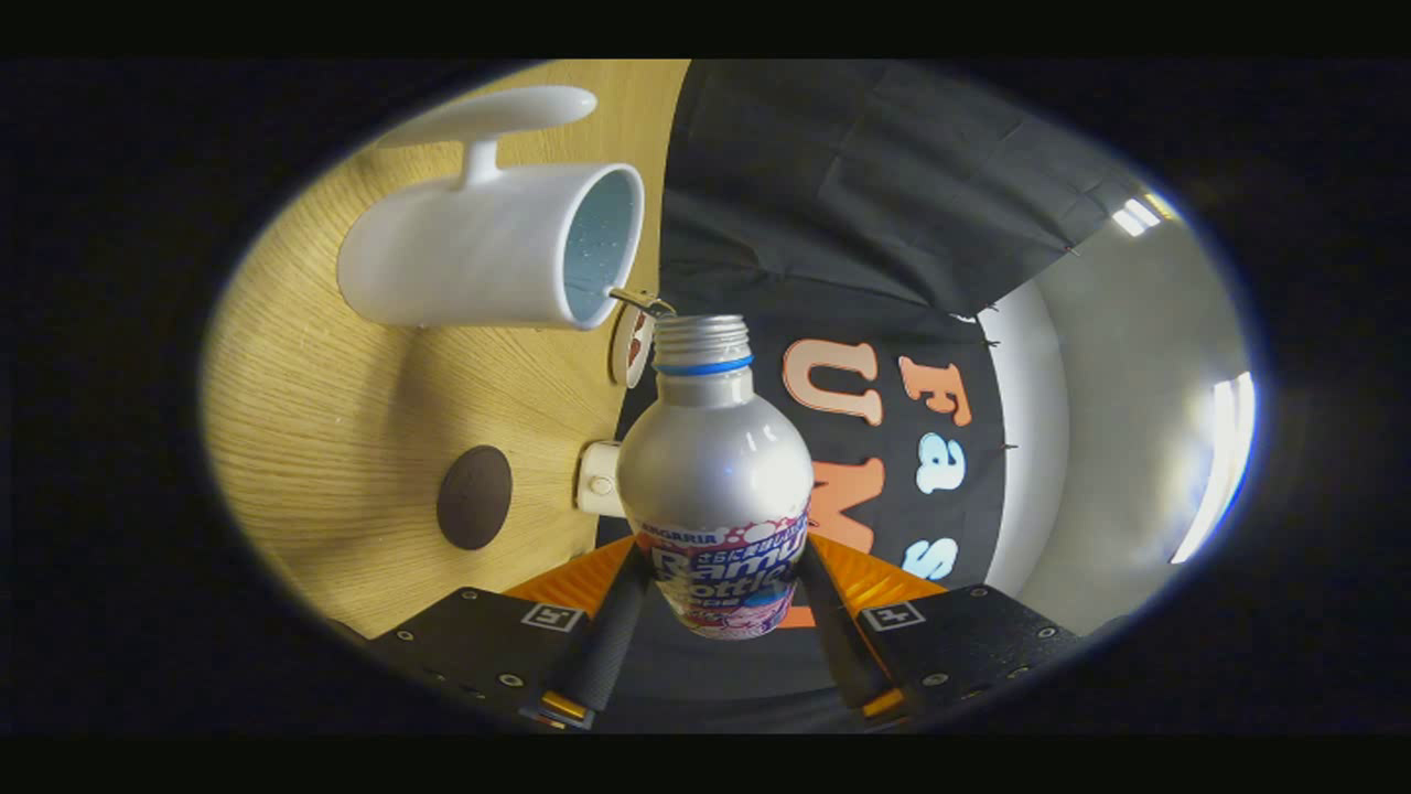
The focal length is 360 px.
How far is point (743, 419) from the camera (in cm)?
10.2
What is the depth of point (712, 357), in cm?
9.5
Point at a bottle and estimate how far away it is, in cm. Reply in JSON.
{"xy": [712, 459], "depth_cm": 9.6}
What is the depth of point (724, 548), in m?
0.100
